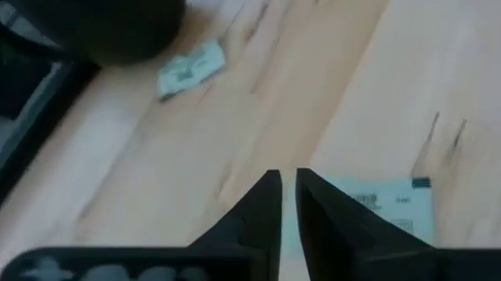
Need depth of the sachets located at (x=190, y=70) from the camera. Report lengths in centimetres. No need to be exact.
approximately 23 cm
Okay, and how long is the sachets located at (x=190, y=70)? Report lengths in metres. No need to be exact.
approximately 0.05 m
